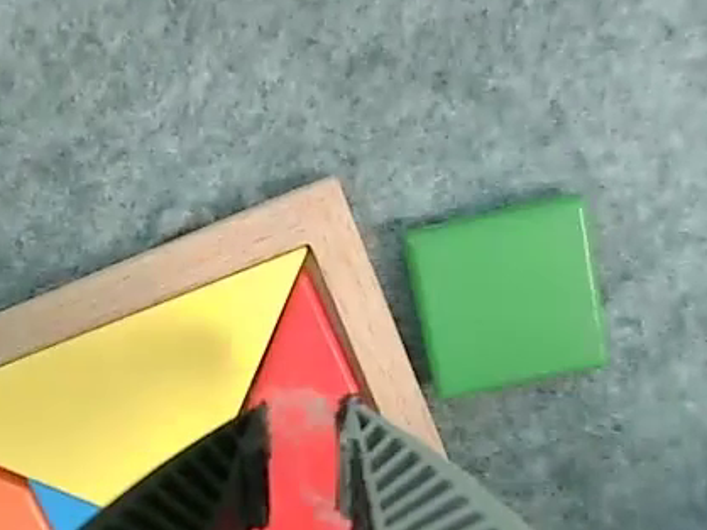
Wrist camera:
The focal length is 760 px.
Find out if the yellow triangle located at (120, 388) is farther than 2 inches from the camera Yes
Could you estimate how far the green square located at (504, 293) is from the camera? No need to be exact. Approximately 6 inches
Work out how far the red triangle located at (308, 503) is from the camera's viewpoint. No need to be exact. Approximately 6 inches
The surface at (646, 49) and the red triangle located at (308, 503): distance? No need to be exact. Approximately 4 inches
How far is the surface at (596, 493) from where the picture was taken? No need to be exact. Approximately 7 inches
